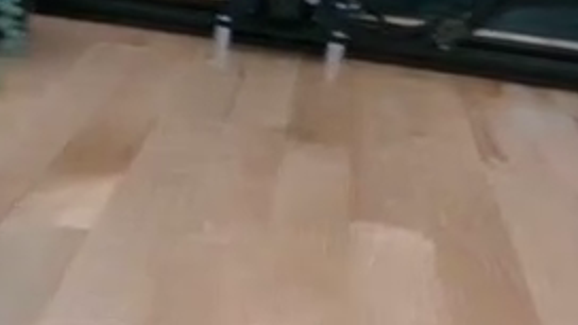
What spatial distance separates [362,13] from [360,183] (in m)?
0.29

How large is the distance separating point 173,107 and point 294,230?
17.6 centimetres

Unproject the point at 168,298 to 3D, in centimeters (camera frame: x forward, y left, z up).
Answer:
(31.3, 5.6, -6.3)

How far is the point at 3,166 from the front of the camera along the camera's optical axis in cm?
39.8

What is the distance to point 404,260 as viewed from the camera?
377 mm

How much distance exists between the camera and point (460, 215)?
1.416 feet

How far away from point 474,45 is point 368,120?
192mm

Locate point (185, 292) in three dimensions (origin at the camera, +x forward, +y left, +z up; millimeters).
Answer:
(319, 49, -61)

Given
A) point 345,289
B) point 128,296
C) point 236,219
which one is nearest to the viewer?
point 128,296

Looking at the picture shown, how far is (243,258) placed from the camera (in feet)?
1.16

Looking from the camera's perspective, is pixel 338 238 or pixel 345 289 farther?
pixel 338 238

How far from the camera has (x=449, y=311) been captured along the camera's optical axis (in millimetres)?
341

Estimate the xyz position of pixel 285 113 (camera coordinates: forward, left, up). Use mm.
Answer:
(533, 4, 36)

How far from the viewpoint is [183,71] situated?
587 mm

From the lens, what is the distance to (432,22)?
2.259 feet

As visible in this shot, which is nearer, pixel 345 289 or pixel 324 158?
pixel 345 289

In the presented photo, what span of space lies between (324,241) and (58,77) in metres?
0.28

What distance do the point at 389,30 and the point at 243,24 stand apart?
0.454ft

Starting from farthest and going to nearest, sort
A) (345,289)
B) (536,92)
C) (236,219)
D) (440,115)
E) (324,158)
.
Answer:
1. (536,92)
2. (440,115)
3. (324,158)
4. (236,219)
5. (345,289)

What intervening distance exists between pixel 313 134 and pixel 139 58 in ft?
0.61

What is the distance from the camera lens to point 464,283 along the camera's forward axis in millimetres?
367

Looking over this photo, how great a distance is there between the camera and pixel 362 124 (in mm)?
537

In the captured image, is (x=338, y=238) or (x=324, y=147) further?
(x=324, y=147)
